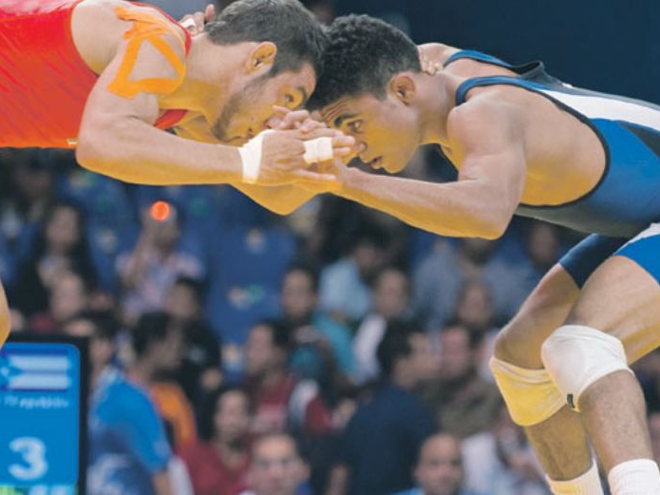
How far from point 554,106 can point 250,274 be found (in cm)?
720

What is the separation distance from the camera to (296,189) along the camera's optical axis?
334 inches

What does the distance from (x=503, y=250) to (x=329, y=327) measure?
1.68 metres

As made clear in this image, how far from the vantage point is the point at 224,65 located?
25.8 ft

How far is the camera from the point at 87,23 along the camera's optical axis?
7.56 metres

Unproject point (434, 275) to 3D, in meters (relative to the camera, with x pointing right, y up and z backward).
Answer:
(0.59, -0.16, -15.11)

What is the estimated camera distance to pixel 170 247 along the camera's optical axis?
14767 millimetres

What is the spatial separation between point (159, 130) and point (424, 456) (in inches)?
219

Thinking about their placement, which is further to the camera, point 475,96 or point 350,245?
point 350,245

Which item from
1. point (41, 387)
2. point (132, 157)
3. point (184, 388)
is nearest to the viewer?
point (132, 157)

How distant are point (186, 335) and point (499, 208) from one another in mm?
6380

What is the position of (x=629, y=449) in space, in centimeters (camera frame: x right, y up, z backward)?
(80, -54, -716)

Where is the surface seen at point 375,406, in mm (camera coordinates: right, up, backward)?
(219, -763, -12828)

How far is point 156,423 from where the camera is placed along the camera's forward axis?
41.5 ft

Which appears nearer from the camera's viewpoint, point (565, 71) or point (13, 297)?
point (13, 297)

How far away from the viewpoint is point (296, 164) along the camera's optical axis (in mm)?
7534

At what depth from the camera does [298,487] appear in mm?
12622

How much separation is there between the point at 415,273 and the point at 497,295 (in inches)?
19.2

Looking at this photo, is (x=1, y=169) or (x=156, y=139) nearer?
(x=156, y=139)

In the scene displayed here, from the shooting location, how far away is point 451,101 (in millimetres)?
8345

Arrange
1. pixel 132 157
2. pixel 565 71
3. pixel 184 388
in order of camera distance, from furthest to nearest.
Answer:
pixel 565 71, pixel 184 388, pixel 132 157

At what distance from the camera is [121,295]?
1444 cm

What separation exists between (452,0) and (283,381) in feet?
17.1
